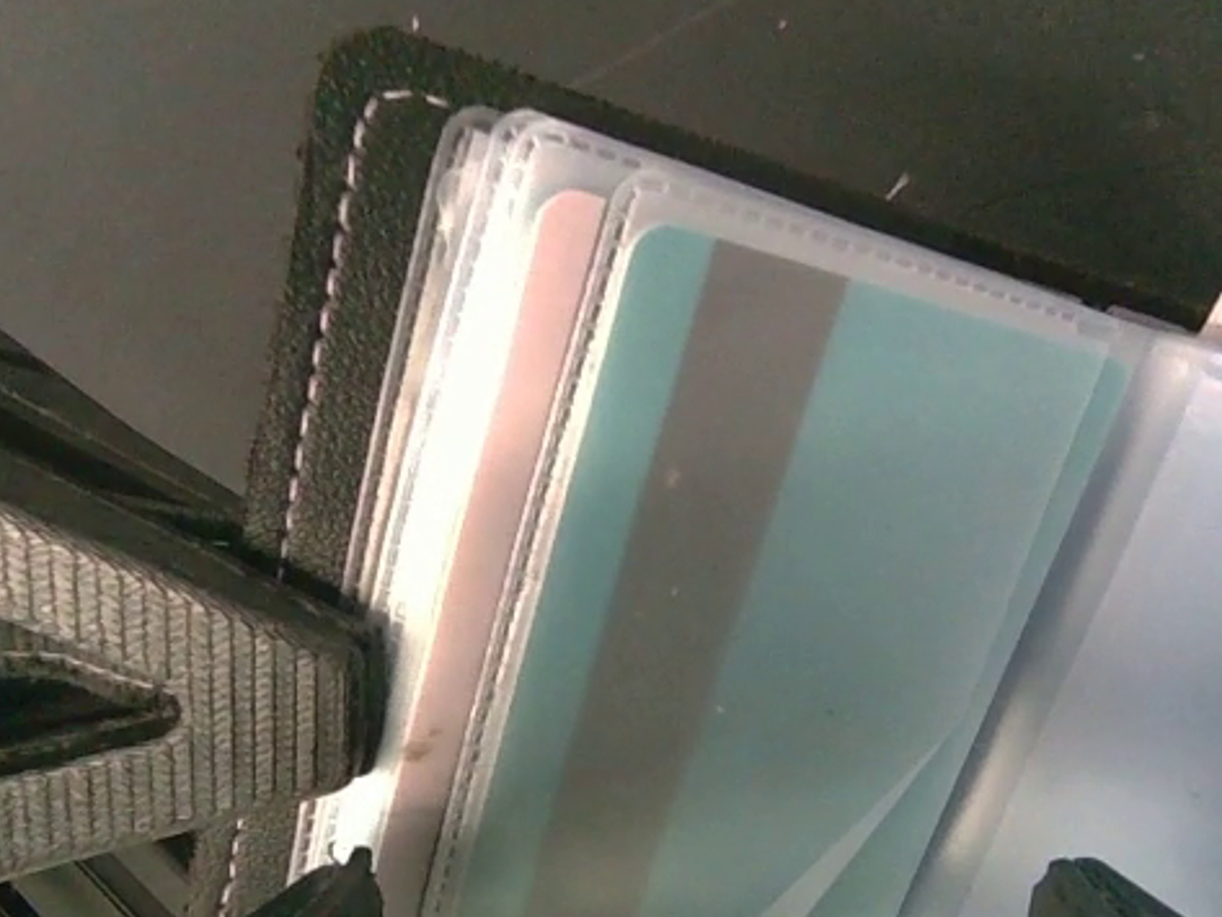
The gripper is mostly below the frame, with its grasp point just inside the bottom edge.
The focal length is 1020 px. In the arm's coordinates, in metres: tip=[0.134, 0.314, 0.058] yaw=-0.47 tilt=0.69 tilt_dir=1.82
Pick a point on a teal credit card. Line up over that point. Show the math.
Teal credit card: at (742, 639)
Where the gripper would land: (773, 879)
Offset right in the image ≈ 0.003 m
Offset up in the image ≈ 0.026 m
Image right, in the arm's axes = (cos(yaw), sin(yaw)) = (cos(-0.47), sin(-0.47)) = (0.892, -0.453)
Image up, in the arm's axes = (-sin(yaw), cos(yaw)) = (0.453, 0.892)
Move = offset right × image right + offset up × image up = 0.003 × (0.892, -0.453) + 0.026 × (0.453, 0.892) = (0.014, 0.022) m
Goal = tip + move = (0.134, 0.314) + (0.014, 0.022) = (0.148, 0.336) m
Length of the move = √(0.014² + 0.022²) = 0.026 m
Lined up to begin with (within 0.02 m)? 0.026 ≥ 0.02, so no
